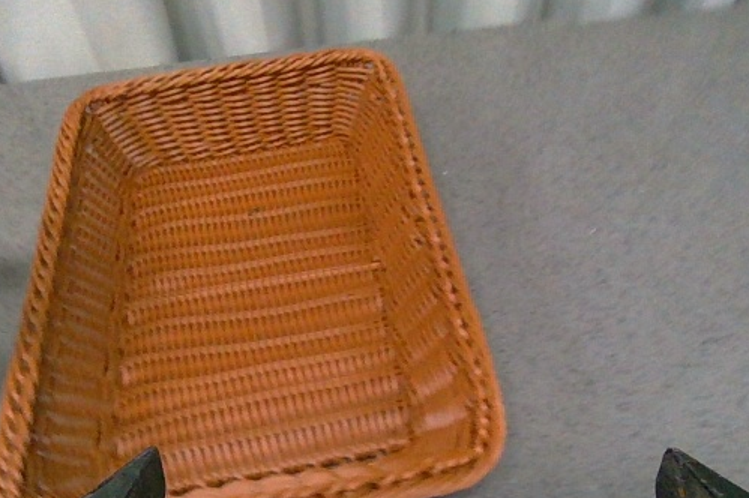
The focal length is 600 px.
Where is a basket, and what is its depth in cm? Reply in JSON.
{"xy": [248, 306], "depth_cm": 39.2}
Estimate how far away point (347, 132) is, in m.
0.472
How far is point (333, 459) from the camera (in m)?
0.333
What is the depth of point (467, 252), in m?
0.423
